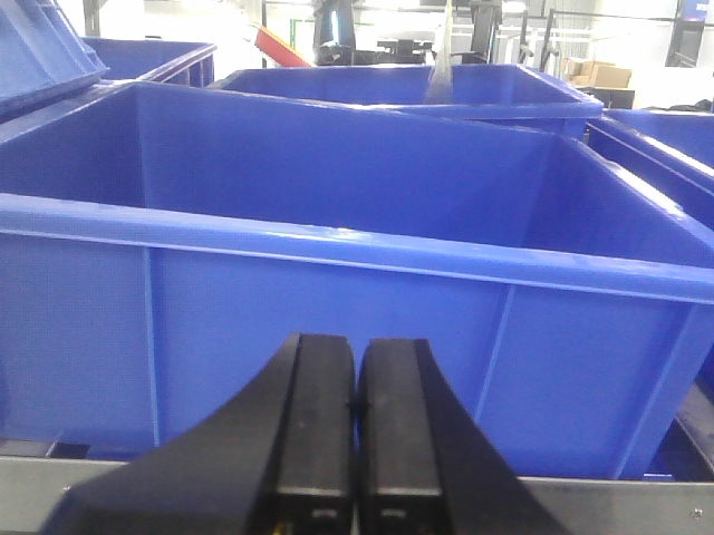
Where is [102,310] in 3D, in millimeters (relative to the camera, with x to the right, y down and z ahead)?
(-135, 38, 308)

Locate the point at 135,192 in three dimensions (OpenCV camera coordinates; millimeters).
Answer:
(-226, -55, 599)

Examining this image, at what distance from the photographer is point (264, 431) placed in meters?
0.078

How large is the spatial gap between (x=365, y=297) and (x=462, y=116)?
38.7 centimetres

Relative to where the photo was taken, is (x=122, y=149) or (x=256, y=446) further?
(x=122, y=149)

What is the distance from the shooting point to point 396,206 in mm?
630

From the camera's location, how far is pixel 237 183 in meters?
0.621

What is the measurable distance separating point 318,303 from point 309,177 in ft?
1.081

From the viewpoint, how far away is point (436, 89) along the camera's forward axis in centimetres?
87.0

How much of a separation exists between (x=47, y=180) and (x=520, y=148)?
1.519ft

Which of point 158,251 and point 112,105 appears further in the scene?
point 112,105

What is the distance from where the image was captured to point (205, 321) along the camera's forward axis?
1.023 ft

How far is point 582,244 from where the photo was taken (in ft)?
1.645

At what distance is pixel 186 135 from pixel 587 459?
48.4 centimetres

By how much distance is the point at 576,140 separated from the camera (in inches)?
22.39

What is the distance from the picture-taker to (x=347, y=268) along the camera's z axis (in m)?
0.297

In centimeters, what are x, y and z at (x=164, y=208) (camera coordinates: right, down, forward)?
(-20.6, -3.9, 63.4)

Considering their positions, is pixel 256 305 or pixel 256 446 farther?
pixel 256 305

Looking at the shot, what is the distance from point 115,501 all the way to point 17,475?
33.9cm

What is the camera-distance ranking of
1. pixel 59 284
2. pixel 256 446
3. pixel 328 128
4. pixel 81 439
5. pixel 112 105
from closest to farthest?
pixel 256 446 → pixel 59 284 → pixel 81 439 → pixel 112 105 → pixel 328 128

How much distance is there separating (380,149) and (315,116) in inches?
3.17

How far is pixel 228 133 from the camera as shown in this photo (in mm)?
600

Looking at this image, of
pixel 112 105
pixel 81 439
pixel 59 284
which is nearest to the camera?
pixel 59 284
